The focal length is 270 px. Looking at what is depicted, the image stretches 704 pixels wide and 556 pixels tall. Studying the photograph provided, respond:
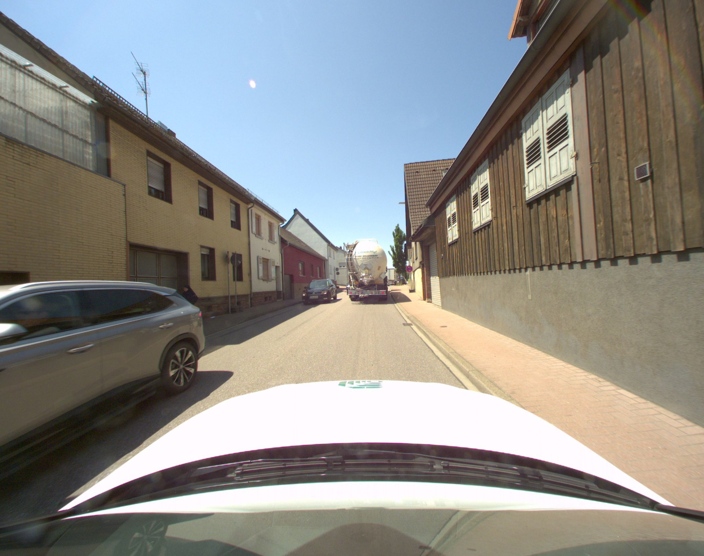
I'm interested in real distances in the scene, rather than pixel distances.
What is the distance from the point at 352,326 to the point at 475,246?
169 inches

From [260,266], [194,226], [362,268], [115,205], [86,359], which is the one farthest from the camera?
[260,266]

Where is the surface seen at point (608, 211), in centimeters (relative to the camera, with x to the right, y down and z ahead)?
(287, -73, 299)

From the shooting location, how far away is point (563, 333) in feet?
12.8

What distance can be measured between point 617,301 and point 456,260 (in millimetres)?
5771

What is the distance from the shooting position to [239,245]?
48.6 feet

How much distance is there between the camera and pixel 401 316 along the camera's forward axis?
10.6 metres

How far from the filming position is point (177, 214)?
10228mm

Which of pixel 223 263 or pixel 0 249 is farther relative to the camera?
pixel 223 263

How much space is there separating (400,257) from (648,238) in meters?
42.7

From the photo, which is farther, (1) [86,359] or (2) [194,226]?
(2) [194,226]

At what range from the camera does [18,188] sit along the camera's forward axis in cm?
544

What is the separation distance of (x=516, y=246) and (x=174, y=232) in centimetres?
1076

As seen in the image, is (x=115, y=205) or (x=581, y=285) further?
(x=115, y=205)

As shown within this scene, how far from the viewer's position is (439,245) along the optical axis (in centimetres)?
1078

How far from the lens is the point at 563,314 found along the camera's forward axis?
3.89 m

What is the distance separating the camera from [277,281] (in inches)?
830

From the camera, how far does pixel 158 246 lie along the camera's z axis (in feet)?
30.3

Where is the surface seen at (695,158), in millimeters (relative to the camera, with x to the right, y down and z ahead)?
(2789, -954, 2156)

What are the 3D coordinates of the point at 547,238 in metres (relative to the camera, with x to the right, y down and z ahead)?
(2.98, -0.59, 4.09)

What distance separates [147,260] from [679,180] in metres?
12.0

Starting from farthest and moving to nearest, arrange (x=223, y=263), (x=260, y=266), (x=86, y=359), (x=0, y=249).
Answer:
(x=260, y=266), (x=223, y=263), (x=0, y=249), (x=86, y=359)

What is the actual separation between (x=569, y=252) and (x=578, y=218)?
0.46 metres
